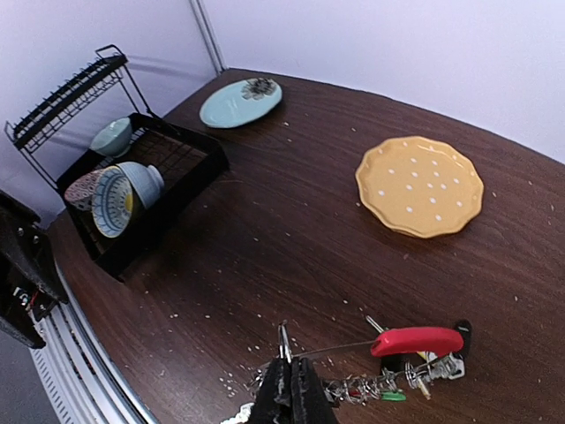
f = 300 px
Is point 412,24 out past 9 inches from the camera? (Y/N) Y.
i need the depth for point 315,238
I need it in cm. 41.6
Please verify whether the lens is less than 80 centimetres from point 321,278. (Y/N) Y.
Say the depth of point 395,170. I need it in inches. 17.7
